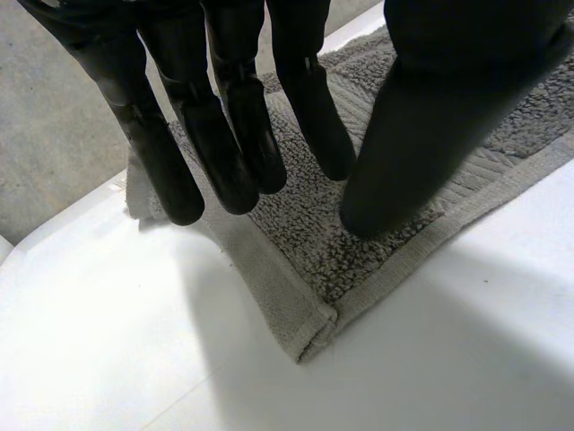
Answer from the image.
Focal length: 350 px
the spot at (125, 162) camera distance: 0.59m
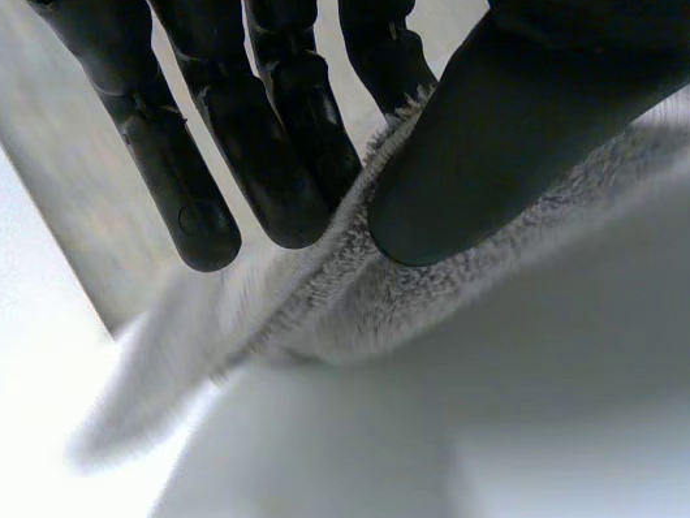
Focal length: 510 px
the spot at (121, 286) camera distance: 0.65m
